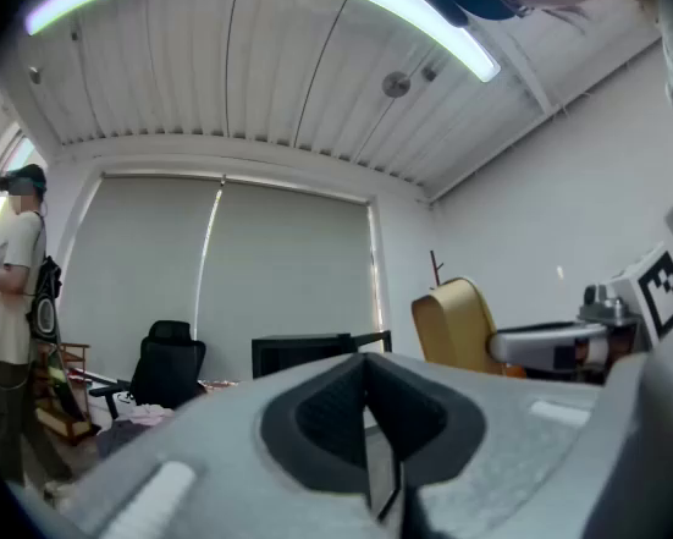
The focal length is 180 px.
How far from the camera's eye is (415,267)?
6.520 feet

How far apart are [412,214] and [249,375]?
2.493 meters

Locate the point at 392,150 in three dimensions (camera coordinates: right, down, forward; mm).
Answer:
(608, -1333, 1777)

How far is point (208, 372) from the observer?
1.245m

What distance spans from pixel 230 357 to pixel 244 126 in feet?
6.872

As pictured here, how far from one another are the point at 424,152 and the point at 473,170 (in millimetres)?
653

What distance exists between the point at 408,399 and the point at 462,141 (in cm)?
250.1

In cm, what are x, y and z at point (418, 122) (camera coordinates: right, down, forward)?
(77.6, -145.1, 140.3)

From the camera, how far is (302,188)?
1.923 m

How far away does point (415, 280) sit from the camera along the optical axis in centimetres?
192.9

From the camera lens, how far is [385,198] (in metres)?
2.123

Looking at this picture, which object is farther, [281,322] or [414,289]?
[414,289]

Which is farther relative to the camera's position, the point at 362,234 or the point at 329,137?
the point at 362,234

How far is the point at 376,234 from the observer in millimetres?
2036

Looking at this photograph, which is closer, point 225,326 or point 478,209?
point 225,326

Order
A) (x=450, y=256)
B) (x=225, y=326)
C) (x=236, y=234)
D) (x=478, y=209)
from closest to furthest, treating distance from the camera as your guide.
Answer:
(x=225, y=326), (x=236, y=234), (x=478, y=209), (x=450, y=256)

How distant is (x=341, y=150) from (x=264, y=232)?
1.208 metres

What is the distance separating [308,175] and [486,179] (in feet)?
6.992

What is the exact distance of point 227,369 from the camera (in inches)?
51.36

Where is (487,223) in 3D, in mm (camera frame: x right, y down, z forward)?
(1751, -538, 1695)

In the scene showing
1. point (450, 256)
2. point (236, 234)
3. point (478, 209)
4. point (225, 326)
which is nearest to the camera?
point (225, 326)

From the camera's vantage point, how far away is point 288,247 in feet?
5.764

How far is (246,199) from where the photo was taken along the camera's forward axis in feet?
5.681
